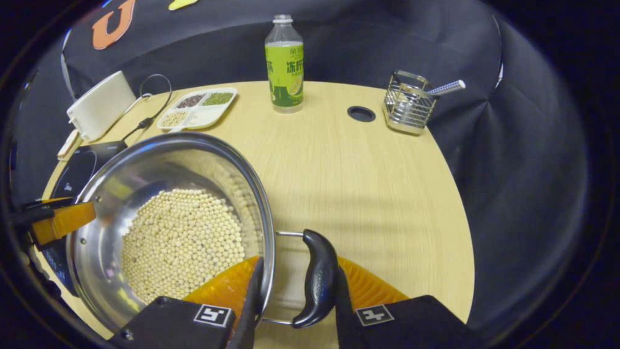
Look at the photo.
How far away does point (271,209) sit from the point where this was shot? In centimetres, please.

22.9 cm

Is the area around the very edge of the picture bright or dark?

dark

Could you estimate how far the beans at pixel (181,240) is from the camera? In centimetres, please.

17.3 cm

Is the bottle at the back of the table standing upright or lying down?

upright

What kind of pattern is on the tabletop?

light wood grain

